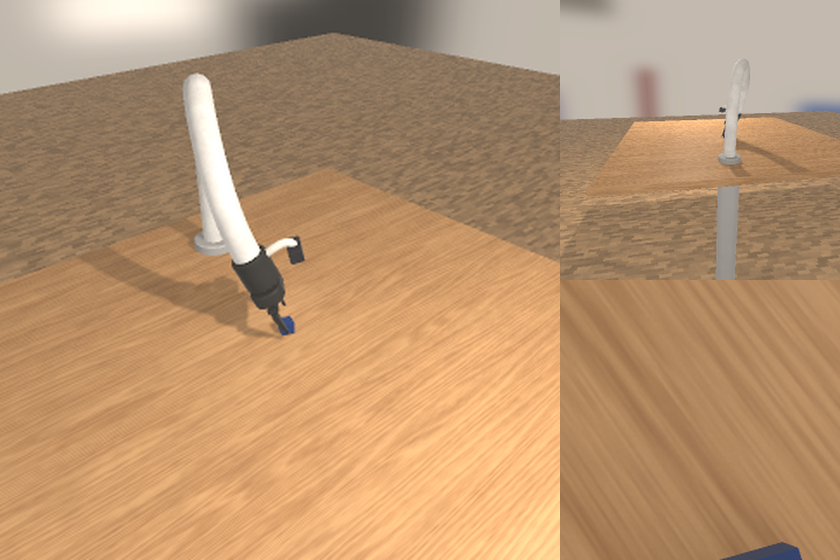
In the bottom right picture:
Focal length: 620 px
From the viewpoint of this photo, pixel [726, 522] is 0.140 m away.
The distance from the camera to pixel [772, 339] is 0.146 m.
The picture puts pixel [675, 390] at a depth of 0.144 m.
Pixel [623, 449] appears at a camera distance of 0.142 m.
